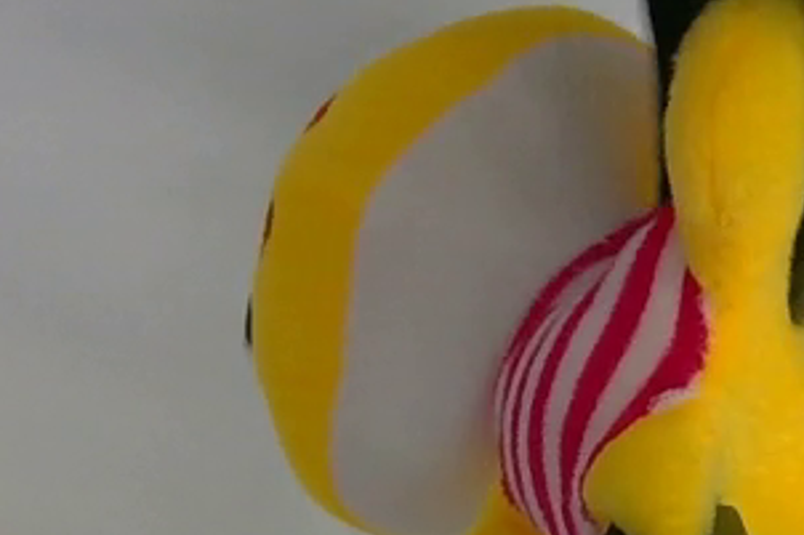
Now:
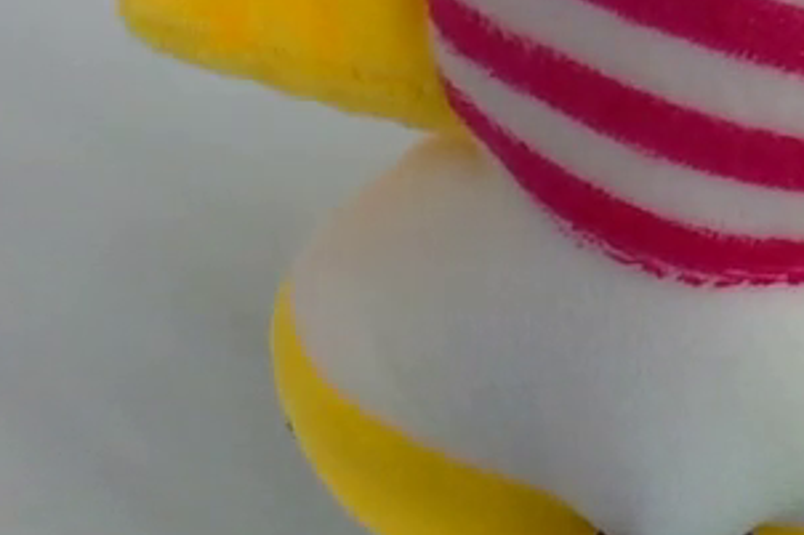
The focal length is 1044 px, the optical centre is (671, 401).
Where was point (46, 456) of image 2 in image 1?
out of view
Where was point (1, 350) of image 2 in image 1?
out of view
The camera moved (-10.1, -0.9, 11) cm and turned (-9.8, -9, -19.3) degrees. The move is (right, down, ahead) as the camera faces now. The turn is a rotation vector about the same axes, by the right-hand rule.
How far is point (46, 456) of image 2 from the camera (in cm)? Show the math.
Same point in image 1: out of view, so can't triangulate
Depth ≈ 31.0 cm
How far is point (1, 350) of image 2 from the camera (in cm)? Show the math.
Same point in image 1: out of view, so can't triangulate
Depth ≈ 30.4 cm
